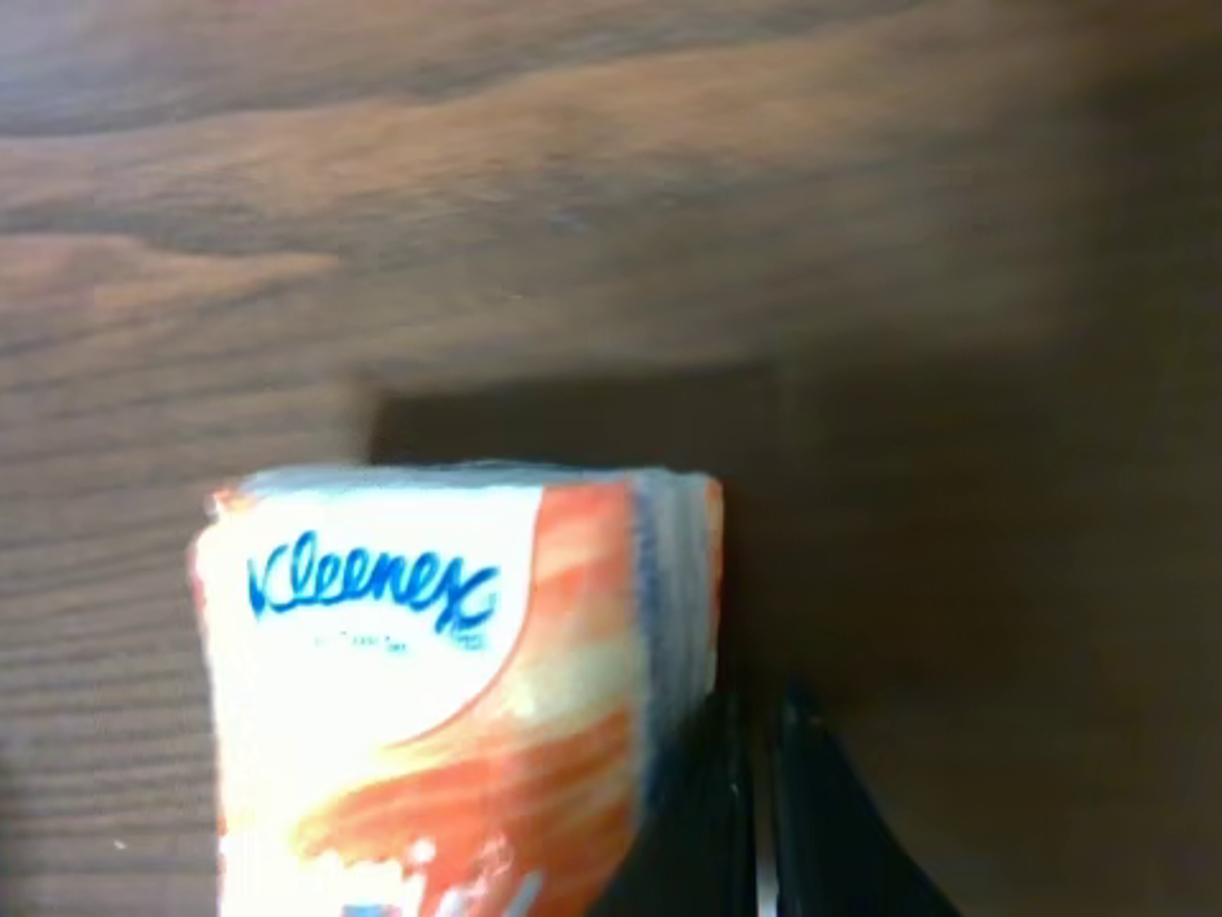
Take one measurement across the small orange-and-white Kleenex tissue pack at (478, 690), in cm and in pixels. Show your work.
Real size ≈ 5.0 cm
Endpoints: (212, 690), (709, 690)
Size in the image = 709 - 212 = 497 px
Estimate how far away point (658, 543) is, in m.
0.083
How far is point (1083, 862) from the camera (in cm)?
9.5
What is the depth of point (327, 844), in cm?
7.6
